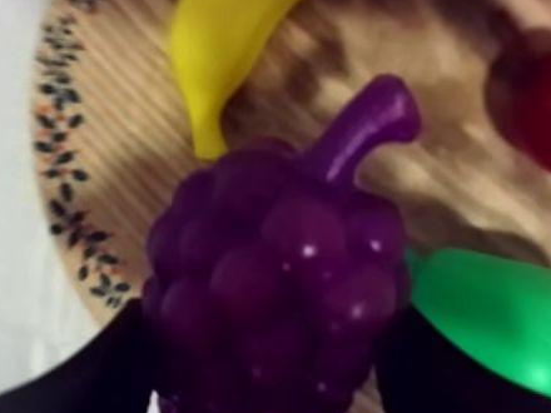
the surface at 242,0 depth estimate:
140mm
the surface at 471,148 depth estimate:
168mm
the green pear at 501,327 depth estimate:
134mm
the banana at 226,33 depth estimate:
145mm
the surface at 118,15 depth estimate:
170mm
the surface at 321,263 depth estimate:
96mm
